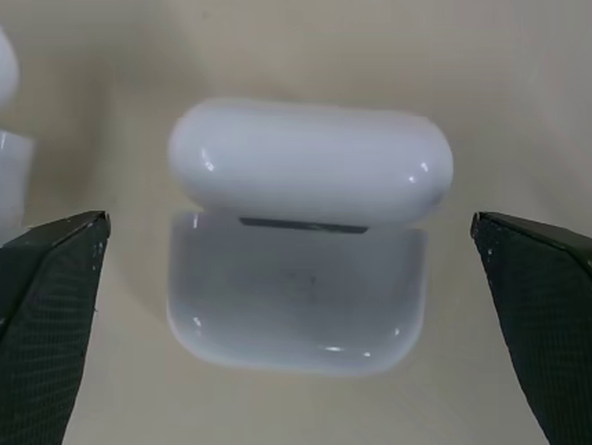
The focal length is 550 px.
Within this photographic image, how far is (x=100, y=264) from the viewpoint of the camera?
0.090 m

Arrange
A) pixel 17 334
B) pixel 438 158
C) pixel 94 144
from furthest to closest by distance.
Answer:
pixel 94 144 → pixel 438 158 → pixel 17 334

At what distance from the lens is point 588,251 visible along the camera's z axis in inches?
3.06

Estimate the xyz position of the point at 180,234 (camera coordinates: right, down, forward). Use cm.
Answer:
(-2.2, 0.2, 10.4)

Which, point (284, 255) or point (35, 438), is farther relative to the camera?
point (284, 255)

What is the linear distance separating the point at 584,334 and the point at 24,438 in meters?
0.072

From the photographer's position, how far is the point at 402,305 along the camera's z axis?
0.341 feet

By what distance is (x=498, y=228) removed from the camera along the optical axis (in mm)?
95

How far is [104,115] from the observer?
0.120 metres

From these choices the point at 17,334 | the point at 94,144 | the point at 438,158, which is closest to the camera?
the point at 17,334

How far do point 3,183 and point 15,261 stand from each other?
3.3 centimetres

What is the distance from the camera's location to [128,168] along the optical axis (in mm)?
119

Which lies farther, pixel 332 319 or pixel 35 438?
pixel 332 319

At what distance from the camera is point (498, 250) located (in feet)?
0.314

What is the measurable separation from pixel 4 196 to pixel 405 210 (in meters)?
0.071

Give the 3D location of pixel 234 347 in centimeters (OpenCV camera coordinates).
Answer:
(-1.2, 2.4, 10.3)

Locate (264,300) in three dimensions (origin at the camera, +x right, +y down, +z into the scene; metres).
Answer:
(-0.006, 0.014, 0.103)

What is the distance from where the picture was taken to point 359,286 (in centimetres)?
10.3

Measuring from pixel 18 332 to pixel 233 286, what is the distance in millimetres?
46

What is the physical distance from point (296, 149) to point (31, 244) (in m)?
0.040

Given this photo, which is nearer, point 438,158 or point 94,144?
point 438,158

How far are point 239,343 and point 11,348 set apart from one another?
0.049 meters

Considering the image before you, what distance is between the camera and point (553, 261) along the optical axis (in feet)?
0.264
